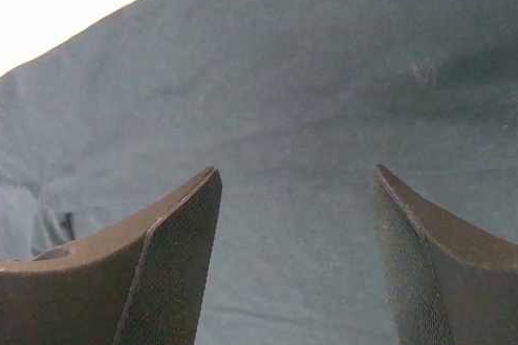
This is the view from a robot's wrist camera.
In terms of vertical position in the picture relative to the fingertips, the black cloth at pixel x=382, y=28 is further up.
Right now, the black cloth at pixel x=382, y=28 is 8.3 centimetres from the gripper tips.
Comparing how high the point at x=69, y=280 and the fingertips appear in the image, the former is lower.
